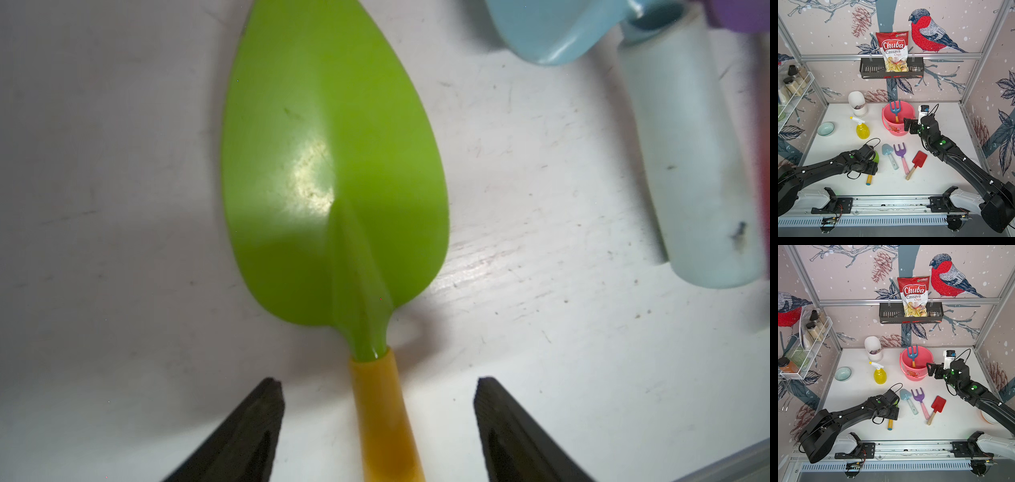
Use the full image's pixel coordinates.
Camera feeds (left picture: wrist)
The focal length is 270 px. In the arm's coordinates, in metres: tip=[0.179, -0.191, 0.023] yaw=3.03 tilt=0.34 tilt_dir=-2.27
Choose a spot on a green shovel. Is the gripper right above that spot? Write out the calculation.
Green shovel: at (333, 167)
Spot straight below the gripper: (380, 388)
Offset right in the picture ≈ -0.014 m
Offset up in the picture ≈ 0.071 m
Picture right, in the arm's axes = (cos(yaw), sin(yaw)) = (cos(3.03), sin(3.03)) = (-0.994, 0.111)
Picture up, in the arm's axes = (-sin(yaw), cos(yaw)) = (-0.111, -0.994)
Move = offset right × picture right + offset up × picture up = -0.014 × (-0.994, 0.111) + 0.071 × (-0.111, -0.994) = (0.006, -0.072) m
Goal = tip + move = (0.179, -0.191) + (0.006, -0.072) = (0.185, -0.263) m
Length of the move = √(0.006² + (-0.072)²) = 0.072 m
Lined up (within 0.02 m)? 0.072 ≥ 0.02, so no
